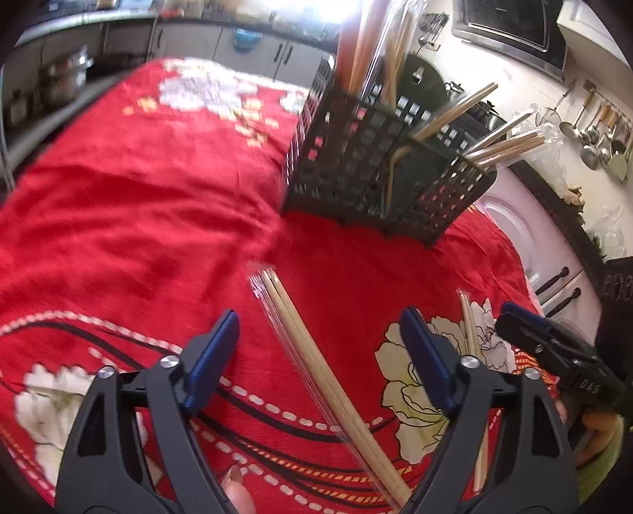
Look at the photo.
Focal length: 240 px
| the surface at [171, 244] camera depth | 131 mm. |
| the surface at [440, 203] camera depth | 206 mm. |
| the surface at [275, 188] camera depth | 205 mm. |
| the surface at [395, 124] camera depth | 144 mm. |
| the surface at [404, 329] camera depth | 107 mm. |
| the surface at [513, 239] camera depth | 452 mm. |
